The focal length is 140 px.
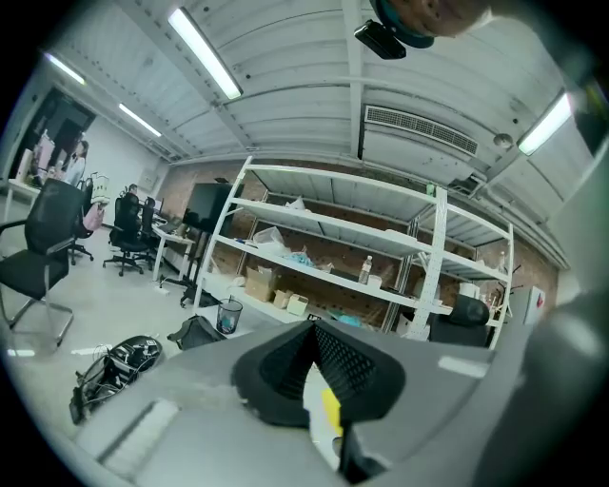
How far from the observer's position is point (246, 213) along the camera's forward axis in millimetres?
1977

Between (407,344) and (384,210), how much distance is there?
5.207 ft

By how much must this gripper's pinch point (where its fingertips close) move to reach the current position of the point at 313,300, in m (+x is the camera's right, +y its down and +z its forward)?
(0.060, 0.553, 1.461)

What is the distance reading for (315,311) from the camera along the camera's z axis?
51.89 inches

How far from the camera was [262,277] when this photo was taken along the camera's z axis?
1134 mm

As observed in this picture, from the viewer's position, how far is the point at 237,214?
201.9cm

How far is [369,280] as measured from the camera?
94.3 cm

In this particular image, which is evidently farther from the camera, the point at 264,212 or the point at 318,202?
the point at 318,202

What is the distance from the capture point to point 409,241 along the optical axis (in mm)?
887

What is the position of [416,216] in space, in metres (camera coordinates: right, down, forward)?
(1.090, -0.307, 1.222)

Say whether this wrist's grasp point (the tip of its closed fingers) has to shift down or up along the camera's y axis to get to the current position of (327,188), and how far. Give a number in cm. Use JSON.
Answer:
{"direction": "up", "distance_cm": 63.7}

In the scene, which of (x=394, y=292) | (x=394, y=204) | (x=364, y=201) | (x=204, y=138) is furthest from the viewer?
(x=204, y=138)

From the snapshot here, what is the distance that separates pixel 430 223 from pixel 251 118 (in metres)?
2.75

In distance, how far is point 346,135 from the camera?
1585mm

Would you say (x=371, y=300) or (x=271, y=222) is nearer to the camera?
(x=371, y=300)

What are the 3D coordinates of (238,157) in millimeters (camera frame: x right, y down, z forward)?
(-1240, -1610, 2183)

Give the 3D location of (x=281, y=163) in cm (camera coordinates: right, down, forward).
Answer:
(-40.5, -129.1, 200.3)

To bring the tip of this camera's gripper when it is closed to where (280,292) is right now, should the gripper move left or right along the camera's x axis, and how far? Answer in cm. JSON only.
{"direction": "left", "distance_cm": 23.1}

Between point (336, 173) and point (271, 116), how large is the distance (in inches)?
59.78

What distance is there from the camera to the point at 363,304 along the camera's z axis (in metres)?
1.43

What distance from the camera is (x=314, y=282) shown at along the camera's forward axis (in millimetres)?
1601

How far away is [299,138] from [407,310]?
272.3cm

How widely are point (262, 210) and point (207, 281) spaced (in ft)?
4.94

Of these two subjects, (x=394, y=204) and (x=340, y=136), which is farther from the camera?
(x=340, y=136)

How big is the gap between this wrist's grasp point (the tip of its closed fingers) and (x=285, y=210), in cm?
110.9

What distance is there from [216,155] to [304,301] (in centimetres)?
309.1

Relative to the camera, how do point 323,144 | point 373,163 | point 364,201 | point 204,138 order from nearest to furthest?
point 364,201
point 373,163
point 323,144
point 204,138
